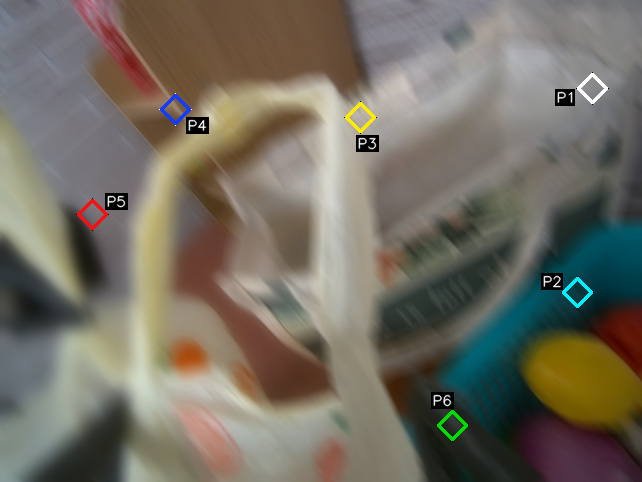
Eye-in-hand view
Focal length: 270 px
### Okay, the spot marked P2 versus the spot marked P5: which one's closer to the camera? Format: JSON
{"value": "spot marked P2"}

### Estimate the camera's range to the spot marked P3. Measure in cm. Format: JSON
{"value_cm": 27.1}

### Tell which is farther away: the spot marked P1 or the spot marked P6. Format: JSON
{"value": "spot marked P1"}

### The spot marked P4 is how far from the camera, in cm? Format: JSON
{"value_cm": 25.8}

